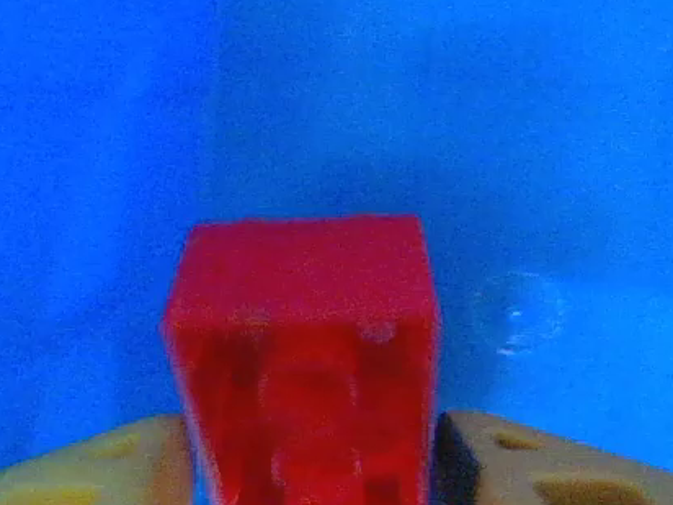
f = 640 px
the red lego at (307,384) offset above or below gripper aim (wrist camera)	Up: 2 cm.
